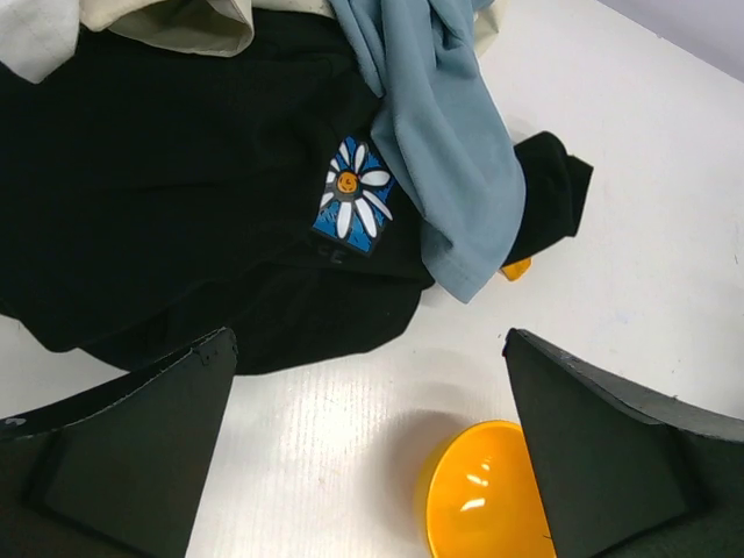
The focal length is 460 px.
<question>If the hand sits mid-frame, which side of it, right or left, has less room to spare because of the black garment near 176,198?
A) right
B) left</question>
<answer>B) left</answer>
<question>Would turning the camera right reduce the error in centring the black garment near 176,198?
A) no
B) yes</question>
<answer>A) no</answer>
